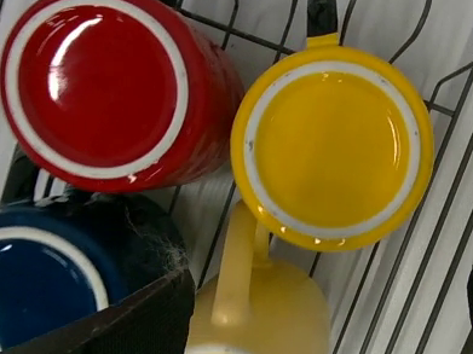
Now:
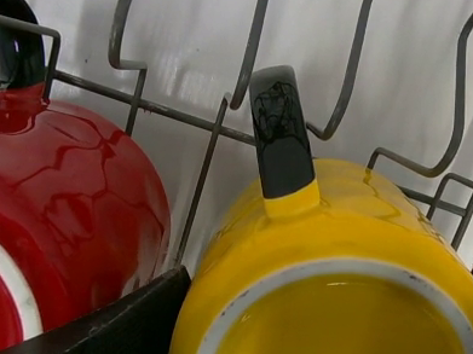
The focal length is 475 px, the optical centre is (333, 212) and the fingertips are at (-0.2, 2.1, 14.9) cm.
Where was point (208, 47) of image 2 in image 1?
[276, 4]
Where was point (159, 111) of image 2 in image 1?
[242, 36]
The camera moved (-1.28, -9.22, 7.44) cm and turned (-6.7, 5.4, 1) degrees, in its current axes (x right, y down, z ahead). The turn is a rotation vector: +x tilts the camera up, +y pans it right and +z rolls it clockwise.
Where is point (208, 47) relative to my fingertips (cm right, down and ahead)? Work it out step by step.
In image 1: (276, 4)
Lens distortion: small
Without the rotation = (276, 4) rotated by (6.7, -5.4, -1) degrees = (220, -69)
Disparity in y = -69 − 47 = -116 px
Pixels from centre = -69 − 212 = -281 px
Depth = (focal length × move down − pixels from centre × move ahead) ÷ disparity = (475 × (-9.22) − (-281) × 7.44) ÷ (-116) = (-4379.5 − (-2090.64)) ÷ (-116) = -2288.86 ÷ (-116) = 19.7 cm
Right of the camera = (x − centre x) × depth ÷ focal length = (208 − 333) × 19.7 ÷ 475 = -5.2 cm
Down from the camera = (y − centre y) × depth ÷ focal length = (47 − 212) × 19.7 ÷ 475 = -6.8 cm
From the fingertips = (right, down, depth) − fingertips = (-5.2, -6.8, 19.7) − (-0.2, 2.1, 14.9) = (-5.0, -8.9, 4.8) cm
Would the fingertips close on that exact spot? no
